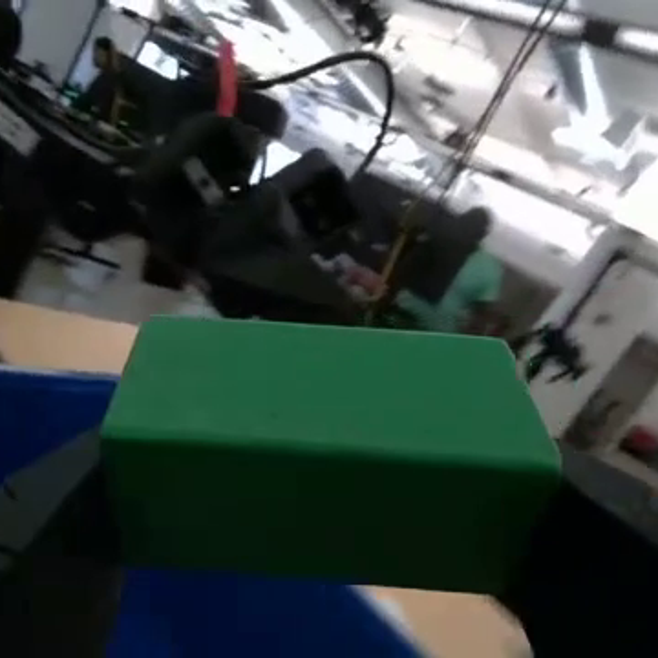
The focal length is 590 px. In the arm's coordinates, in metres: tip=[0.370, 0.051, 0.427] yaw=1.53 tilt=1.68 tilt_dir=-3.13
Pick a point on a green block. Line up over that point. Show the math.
Green block: pixel (329, 450)
Spot straight below the gripper: (299, 432)
Offset right in the picture ≈ -0.002 m
Offset up in the picture ≈ -0.027 m
Picture right, in the arm's axes = (cos(yaw), sin(yaw)) = (cos(1.53), sin(1.53)) = (0.041, 0.999)
Picture up, in the arm's axes = (-sin(yaw), cos(yaw)) = (-0.999, 0.041)
Move = offset right × picture right + offset up × picture up = -0.002 × (0.041, 0.999) + (-0.027) × (-0.999, 0.041) = (0.027, -0.003) m
Goal = tip + move = (0.370, 0.051) + (0.027, -0.003) = (0.397, 0.048) m
Distance to move = √(0.027² + (-0.003)²) = 0.027 m
Lined up already (within 0.02 m)? 0.027 ≥ 0.02, so no
